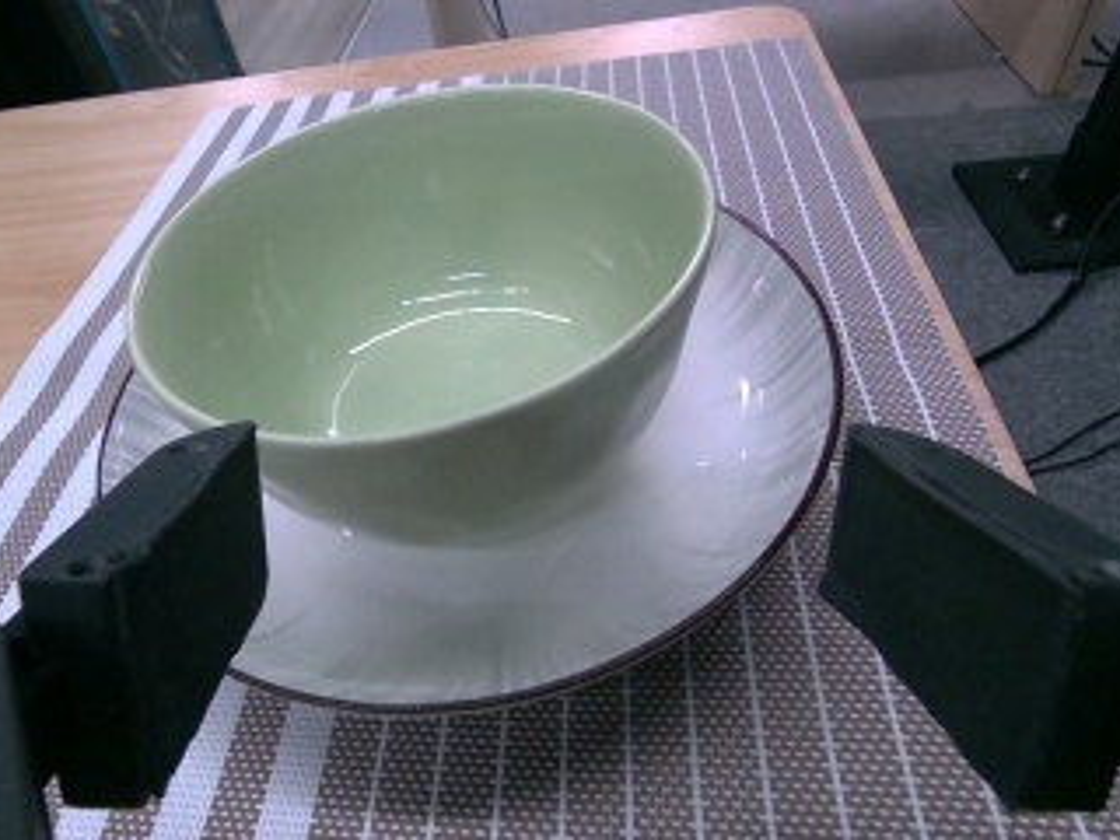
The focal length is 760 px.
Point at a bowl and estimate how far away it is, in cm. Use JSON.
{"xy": [418, 288], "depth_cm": 21.9}
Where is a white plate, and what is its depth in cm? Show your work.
Position in the image: (400, 628)
Opposite edges: (278, 688), (835, 344)
Apparent size = √((835 - 278)² + (688 - 344)²) = 655 px
Actual size ≈ 13.9 cm
Depth = focal length × actual size / apparent size = 760 × 13.9 / 655 = 16.1 cm
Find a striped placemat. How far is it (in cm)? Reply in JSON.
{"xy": [761, 736], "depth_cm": 15.0}
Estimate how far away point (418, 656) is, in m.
0.160
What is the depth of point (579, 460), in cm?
14.4
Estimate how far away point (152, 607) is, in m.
0.068
